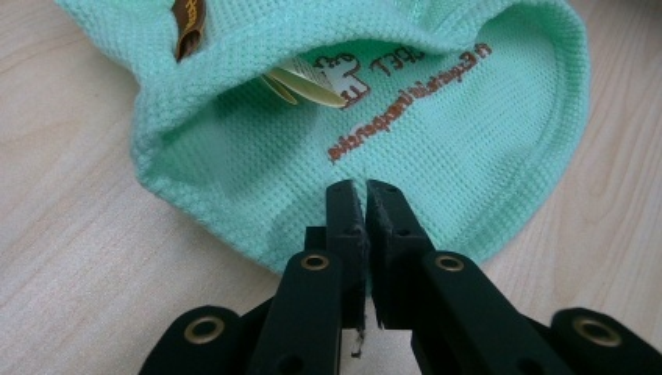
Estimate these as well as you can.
- The surface at (509, 188) further away than the green hem located at (234, 227)? Yes or no?
= Yes.
- Depth comparison between the surface at (295, 38) and the surface at (505, 338): which is farther?
= surface at (295, 38)
- Camera distance of the surface at (124, 16) (cm)? Just the number.
= 9.5
